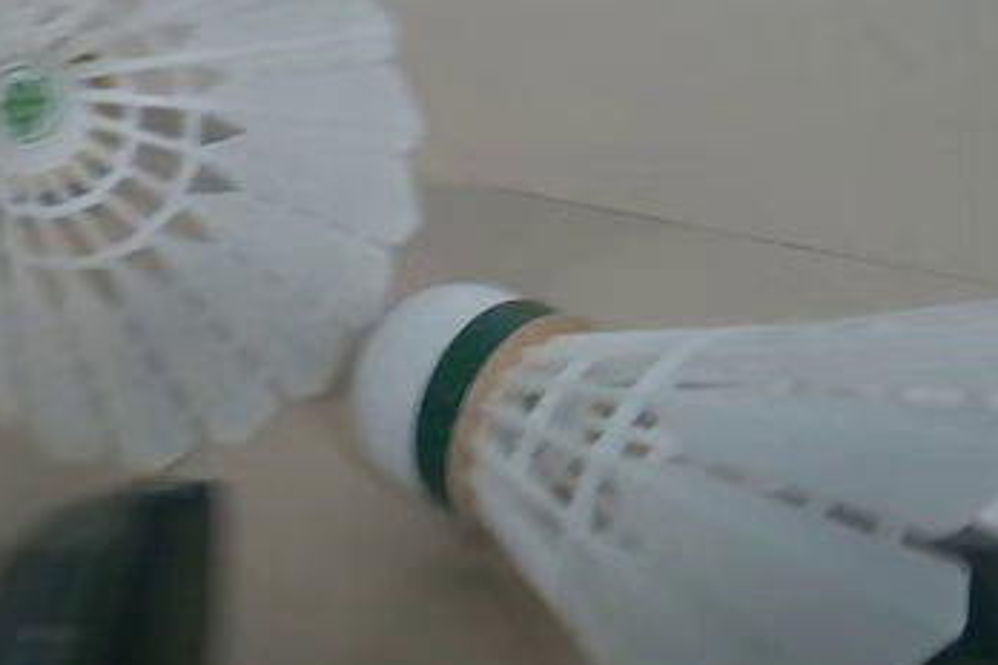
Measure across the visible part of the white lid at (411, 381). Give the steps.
Physical size ≈ 2.5 cm
Opposite edges: (372, 459), (460, 285)
Size in the image = √((460 − 372)² + (459 − 285)²) = 195 px
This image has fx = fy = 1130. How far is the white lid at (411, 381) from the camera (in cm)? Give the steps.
Depth = focal length × physical size / size in the image = 1130 × 2.5 / 195 = 14.5 cm
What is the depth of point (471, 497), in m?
0.124
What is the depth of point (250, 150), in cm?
15.2
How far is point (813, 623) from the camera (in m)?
0.078
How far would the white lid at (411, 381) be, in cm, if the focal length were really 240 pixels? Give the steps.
Depth = focal length × physical size / size in the image = 240 × 2.5 / 195 = 3.1 cm
